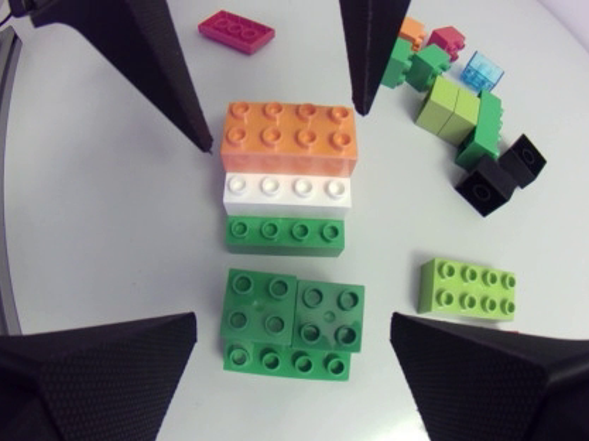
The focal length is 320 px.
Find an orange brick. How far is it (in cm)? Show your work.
Pixel: (284, 139)
Opposite edges: (224, 135), (355, 141)
Apparent span = √((355 − 224)² + (141 − 135)²) = 131 px
Real span ≈ 5.9 cm
Depth = focal length × real span / apparent span = 320 × 5.9 / 131 = 14.4 cm
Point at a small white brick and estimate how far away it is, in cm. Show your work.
Pixel: (259, 192)
Opposite edges: (225, 193), (350, 198)
Apparent span = √((350 − 225)² + (198 − 193)²) = 125 px
Real span ≈ 6.2 cm
Depth = focal length × real span / apparent span = 320 × 6.2 / 125 = 15.9 cm
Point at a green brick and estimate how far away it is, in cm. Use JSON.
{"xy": [469, 290], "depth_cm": 16.7}
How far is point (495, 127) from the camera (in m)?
0.191
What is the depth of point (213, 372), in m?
0.163
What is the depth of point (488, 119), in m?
0.192
